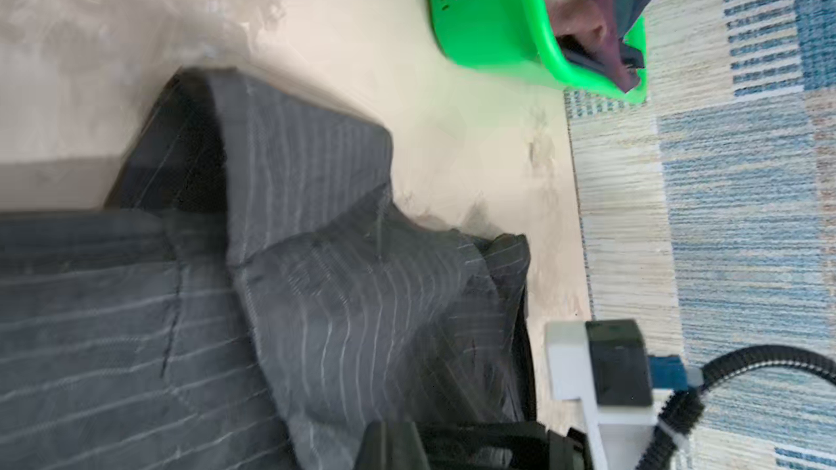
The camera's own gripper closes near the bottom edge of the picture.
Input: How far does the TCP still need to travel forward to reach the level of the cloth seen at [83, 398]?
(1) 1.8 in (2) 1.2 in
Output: 2
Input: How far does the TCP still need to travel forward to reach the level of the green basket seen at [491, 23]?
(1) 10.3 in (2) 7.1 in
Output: 1
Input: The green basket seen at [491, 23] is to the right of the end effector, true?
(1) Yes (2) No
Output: 1
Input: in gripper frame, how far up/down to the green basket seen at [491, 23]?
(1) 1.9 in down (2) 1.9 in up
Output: 2
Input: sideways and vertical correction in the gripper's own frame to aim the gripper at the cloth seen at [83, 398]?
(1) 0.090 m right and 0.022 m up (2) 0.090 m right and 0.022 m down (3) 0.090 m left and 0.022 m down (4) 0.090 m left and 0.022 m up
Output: 3
